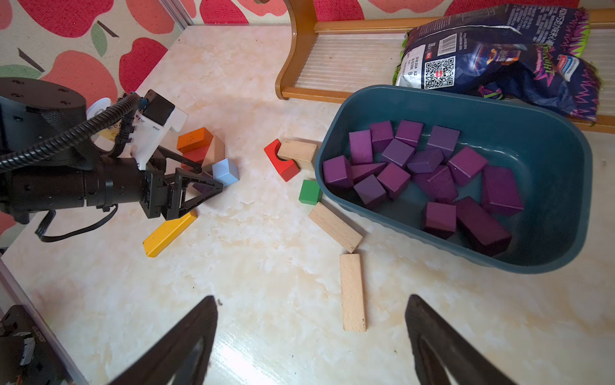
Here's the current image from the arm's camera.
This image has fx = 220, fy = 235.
how far is the red arch in front of gripper along the direction its pointing
about 24cm
Which way must you shift to be aligned with the teal storage bin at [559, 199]: left or right?
right
How far should the hand move laterally to line up with the red arch?
4cm to the left
